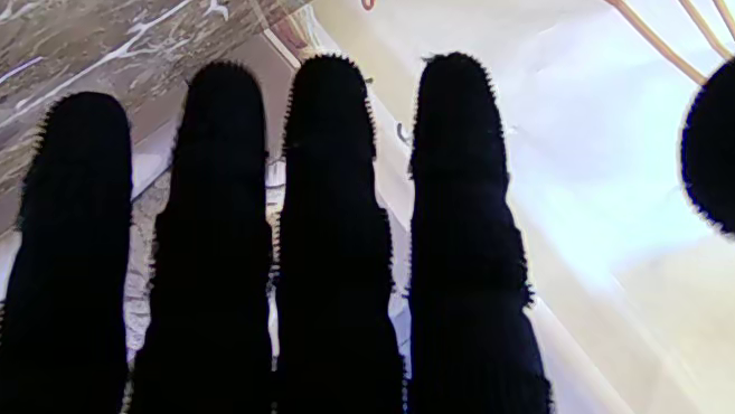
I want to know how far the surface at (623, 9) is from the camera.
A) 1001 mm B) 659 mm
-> B) 659 mm
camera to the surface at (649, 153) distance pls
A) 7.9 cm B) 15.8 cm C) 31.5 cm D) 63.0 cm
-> D) 63.0 cm
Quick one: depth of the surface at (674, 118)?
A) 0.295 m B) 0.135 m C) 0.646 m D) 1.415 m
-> C) 0.646 m
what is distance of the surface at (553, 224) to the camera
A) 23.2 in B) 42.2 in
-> A) 23.2 in
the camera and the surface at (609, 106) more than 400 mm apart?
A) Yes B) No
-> A) Yes
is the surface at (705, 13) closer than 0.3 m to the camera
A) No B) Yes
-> A) No
